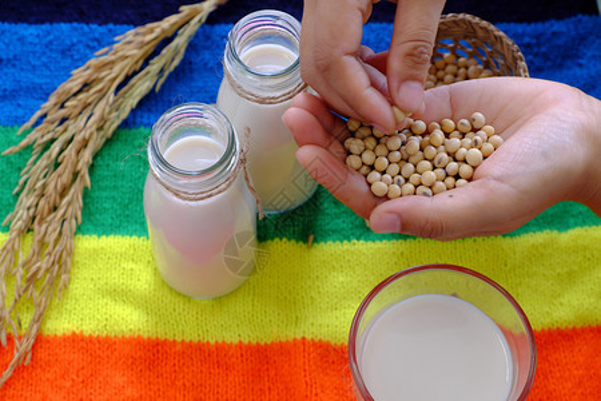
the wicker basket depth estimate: 64.0 cm.
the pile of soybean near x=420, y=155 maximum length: 8.4 cm.
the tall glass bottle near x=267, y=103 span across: 4.9 cm.
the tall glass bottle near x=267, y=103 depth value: 53.7 cm.
